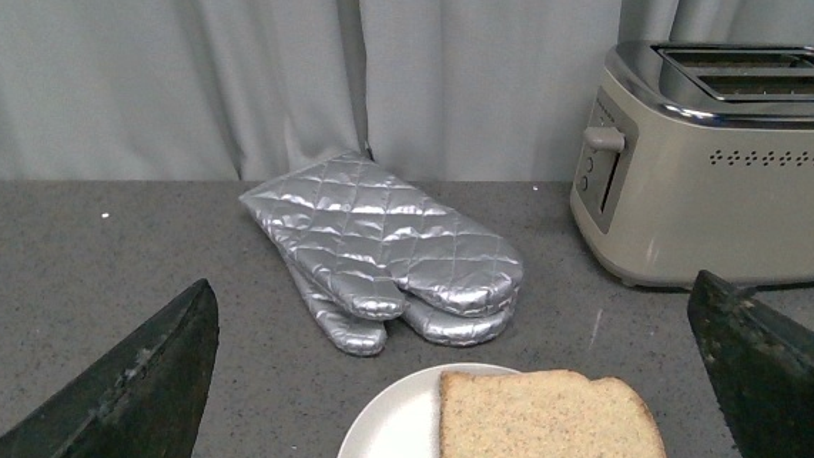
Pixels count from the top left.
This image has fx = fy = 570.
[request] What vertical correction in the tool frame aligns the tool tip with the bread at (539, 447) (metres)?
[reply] About 0.26m down.
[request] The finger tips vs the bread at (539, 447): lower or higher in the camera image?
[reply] The finger tips are higher in the camera image.
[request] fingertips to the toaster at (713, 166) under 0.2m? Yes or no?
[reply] no
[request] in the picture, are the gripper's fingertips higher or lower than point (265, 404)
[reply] The gripper's fingertips are higher in the picture.
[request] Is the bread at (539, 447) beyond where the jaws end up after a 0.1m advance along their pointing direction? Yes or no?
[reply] yes
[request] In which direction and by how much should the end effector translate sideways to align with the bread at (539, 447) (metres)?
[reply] About 0.09m to the right.
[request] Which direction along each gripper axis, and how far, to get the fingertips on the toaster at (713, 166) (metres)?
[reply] It's 0.24m to the right, 0.14m down and 0.30m forward in the gripper's frame.
